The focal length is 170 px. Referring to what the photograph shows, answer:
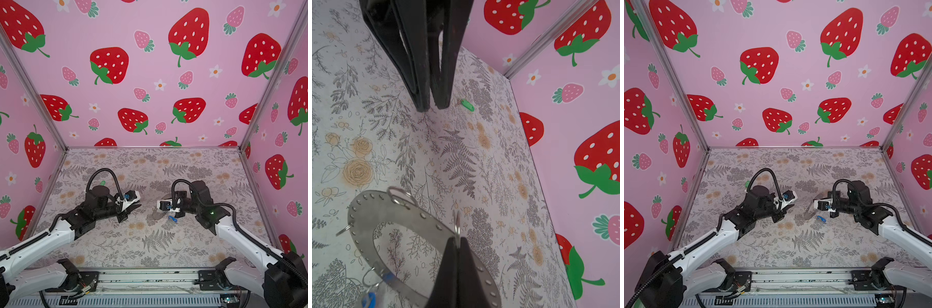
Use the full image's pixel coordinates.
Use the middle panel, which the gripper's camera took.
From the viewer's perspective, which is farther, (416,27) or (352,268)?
(352,268)

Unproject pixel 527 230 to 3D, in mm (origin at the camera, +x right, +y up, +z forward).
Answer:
(154, -179, 445)

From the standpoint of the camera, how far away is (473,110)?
0.504 m

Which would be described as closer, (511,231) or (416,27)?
(416,27)

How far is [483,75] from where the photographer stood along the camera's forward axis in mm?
631

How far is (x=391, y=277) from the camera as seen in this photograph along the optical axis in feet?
0.725

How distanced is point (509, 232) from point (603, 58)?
1.873 feet

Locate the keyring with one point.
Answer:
[374, 210]

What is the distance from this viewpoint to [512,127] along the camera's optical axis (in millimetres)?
618

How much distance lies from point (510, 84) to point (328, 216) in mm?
813

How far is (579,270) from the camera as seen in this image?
19.34 inches

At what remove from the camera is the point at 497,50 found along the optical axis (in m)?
0.725

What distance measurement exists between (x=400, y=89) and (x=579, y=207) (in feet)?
1.858

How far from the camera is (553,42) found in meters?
0.689

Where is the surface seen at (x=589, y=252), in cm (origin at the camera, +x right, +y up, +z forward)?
(32.8, -24.7, 48.4)

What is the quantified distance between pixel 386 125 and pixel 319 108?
0.096 metres

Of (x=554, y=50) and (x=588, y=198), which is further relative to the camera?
(x=554, y=50)

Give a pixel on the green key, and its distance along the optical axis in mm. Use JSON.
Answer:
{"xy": [467, 104], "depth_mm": 492}

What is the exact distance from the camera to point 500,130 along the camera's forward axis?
1.828ft
